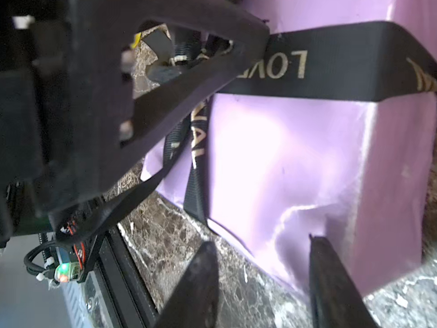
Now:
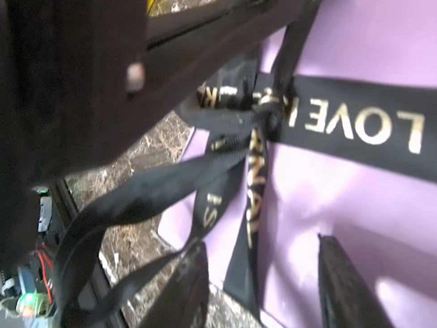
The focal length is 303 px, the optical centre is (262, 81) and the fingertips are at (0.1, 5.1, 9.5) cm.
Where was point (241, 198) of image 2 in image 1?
[190, 137]
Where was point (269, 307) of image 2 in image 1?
[214, 215]
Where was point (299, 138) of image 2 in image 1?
[231, 87]
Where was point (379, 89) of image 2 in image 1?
[281, 37]
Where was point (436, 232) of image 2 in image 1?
[314, 133]
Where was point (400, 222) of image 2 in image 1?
[293, 132]
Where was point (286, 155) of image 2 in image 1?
[222, 101]
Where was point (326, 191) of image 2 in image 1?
[249, 121]
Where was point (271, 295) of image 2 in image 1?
[215, 206]
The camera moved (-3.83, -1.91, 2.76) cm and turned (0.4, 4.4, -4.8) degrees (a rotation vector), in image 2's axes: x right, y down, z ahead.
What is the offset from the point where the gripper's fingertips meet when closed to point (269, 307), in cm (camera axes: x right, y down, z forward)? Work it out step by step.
In image 1: (214, 215)
Lens distortion: small
Without the rotation = (214, 215) rotated by (-0.4, -4.4, 4.8) degrees = (178, 214)
Disparity in y = 214 - 307 = -93 px
Pixels from centre = 214 - 81 = 133 px
Depth = (focal length * move down - pixels from centre * move ahead) / disparity = (303 * (-1.91) - 133 * 2.76) / (-93) = (-578.73 - 367.08) / (-93) = -945.81 / (-93) = 10.2 cm
Right of the camera ≈ 0.2 cm
Down from the camera ≈ 7.1 cm
Offset = (right, down, depth) - fingertips = (0.2, 7.1, 10.2) - (0.1, 5.1, 9.5) = (0.1, 2.0, 0.7) cm
Between the fingers? no
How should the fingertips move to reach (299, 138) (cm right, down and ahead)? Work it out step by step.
In image 1: (231, 87)
Lens distortion: small
Without the rotation = (231, 87) rotated by (-0.4, -4.4, 4.8) degrees = (207, 86)
Disparity in x = 207 - 299 = -92 px
Pixels from centre = 207 - 262 = -55 px
Depth = (focal length * move right - pixels from centre * move ahead) / disparity = (303 * (-3.83) - (-55) * 2.76) / (-92) = (-1160.49 - (-151.8)) / (-92) = -1008.69 / (-92) = 11.0 cm
Right of the camera ≈ 1.3 cm
Down from the camera ≈ 1.9 cm
Offset = (right, down, depth) - fingertips = (1.3, 1.9, 11.0) - (0.1, 5.1, 9.5) = (1.2, -3.2, 1.5) cm
Between the fingers? no
